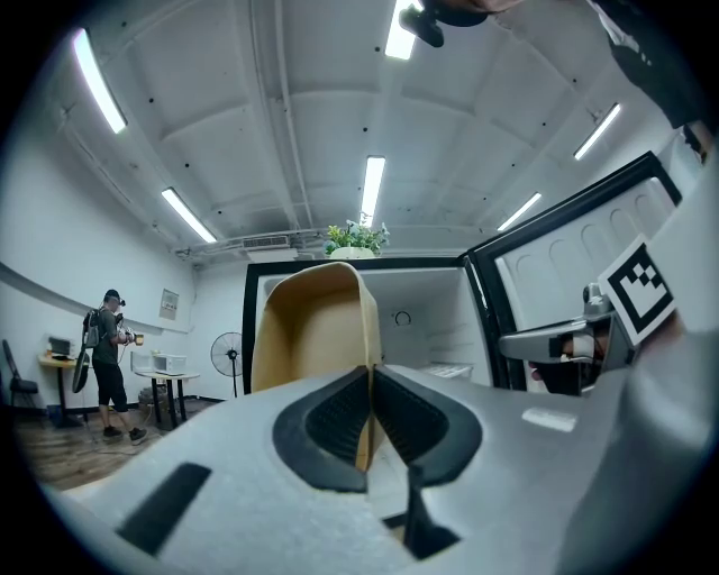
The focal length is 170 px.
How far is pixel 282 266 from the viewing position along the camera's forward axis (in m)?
0.25

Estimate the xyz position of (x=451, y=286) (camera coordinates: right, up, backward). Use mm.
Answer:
(193, -2, -345)

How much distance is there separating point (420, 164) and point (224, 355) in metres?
4.66

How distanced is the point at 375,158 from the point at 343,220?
2.00m

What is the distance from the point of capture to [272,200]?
2526 mm

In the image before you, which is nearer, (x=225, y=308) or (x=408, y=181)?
(x=408, y=181)

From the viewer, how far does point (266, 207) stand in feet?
8.57

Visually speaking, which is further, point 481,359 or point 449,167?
point 449,167

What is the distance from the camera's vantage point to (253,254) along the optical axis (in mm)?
2866

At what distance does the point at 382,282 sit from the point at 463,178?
3.67 meters

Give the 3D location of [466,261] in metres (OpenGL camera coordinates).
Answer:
(0.207, 0.050, -0.305)

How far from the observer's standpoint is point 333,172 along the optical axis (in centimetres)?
233.7

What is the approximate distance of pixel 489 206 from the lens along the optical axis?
11.090 feet

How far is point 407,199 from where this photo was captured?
313.6 cm

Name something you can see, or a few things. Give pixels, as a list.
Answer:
- thin wall (370, 326)

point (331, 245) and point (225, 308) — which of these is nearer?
point (331, 245)

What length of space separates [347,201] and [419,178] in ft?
4.54

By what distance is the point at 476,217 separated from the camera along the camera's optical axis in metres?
3.81
